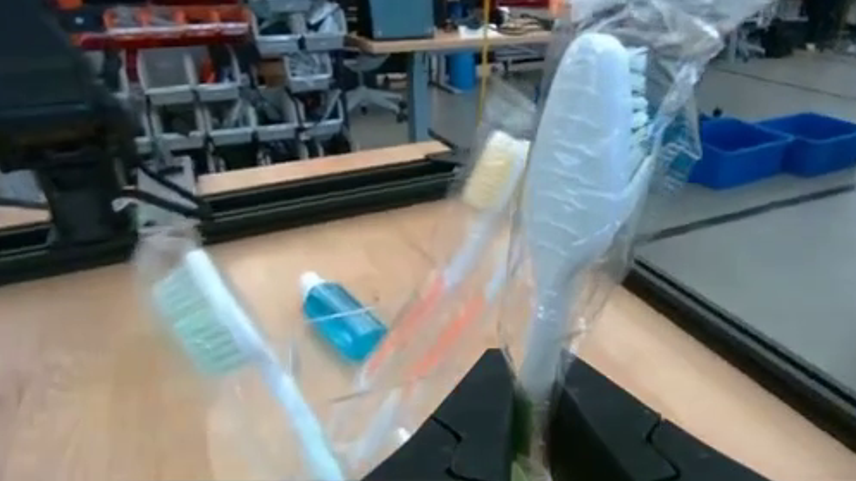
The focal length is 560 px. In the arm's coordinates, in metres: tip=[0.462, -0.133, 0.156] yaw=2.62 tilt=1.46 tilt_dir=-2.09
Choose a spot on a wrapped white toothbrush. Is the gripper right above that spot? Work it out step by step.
Wrapped white toothbrush: at (579, 168)
Spot straight below the gripper: (525, 370)
Offset right in the image ≈ 0.007 m
Offset up in the image ≈ -0.005 m (measured parallel to the ground, though from here the point appears above the landing spot)
Image right, in the arm's axes = (cos(yaw), sin(yaw)) = (cos(2.62), sin(2.62)) = (-0.867, 0.498)
Image up, in the arm's axes = (-sin(yaw), cos(yaw)) = (-0.498, -0.867)
Move = offset right × image right + offset up × image up = 0.007 × (-0.867, 0.498) + (-0.005) × (-0.498, -0.867) = (-0.004, 0.008) m
Target = tip + move = (0.462, -0.133) + (-0.004, 0.008) = (0.458, -0.125) m
Length of the move = √((-0.004)² + 0.008²) = 0.009 m
Lined up (within 0.02 m)? 0.009 < 0.02, so yes
